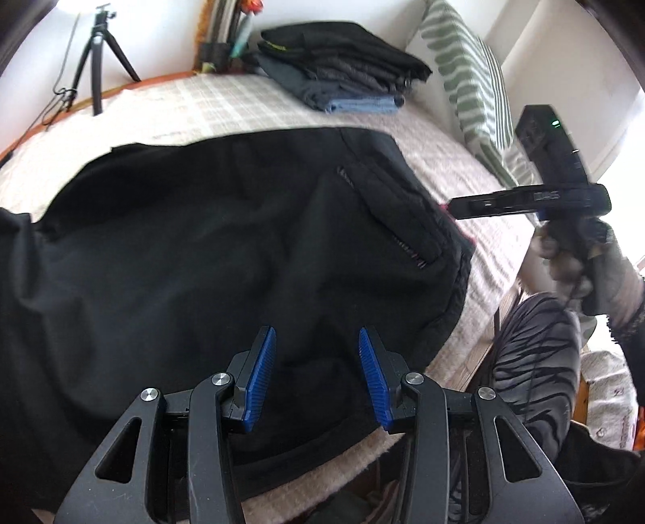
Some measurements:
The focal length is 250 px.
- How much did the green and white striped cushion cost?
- I can't tell its price from a photo.
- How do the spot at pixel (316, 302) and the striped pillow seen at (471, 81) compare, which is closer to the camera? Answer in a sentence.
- Of the spot at pixel (316, 302) and the striped pillow seen at (471, 81), the one in front from the camera's view is the spot at pixel (316, 302).
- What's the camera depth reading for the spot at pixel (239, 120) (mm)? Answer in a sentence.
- The depth of the spot at pixel (239, 120) is 246 millimetres.
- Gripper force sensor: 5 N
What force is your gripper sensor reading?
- My gripper force sensor is reading 5 N.
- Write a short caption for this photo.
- Black garment spread out on a bed
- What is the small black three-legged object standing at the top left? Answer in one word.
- Tripod
